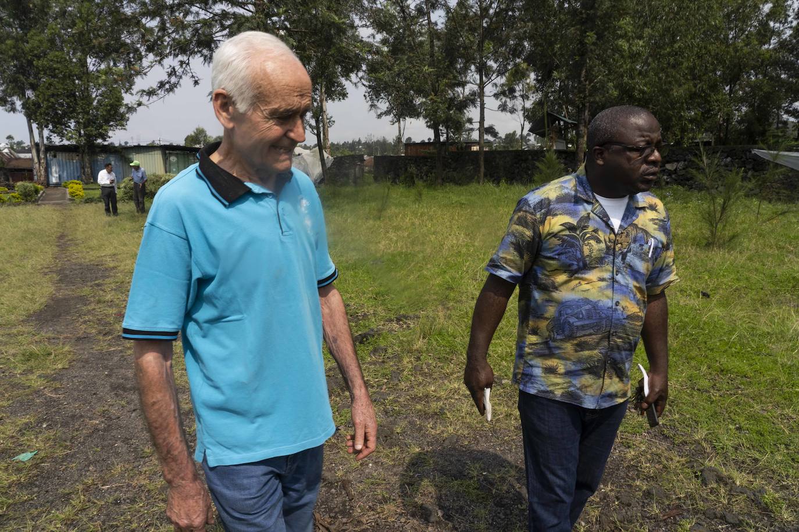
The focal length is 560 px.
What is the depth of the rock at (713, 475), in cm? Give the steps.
Endpoints: (700, 476), (726, 476)
Real size: about 13.4 cm
Apparent size = 726 - 700 = 26 px
Distance from the camera = focal length * real size / apparent size = 560 * 13.4 / 26 = 288.6 cm
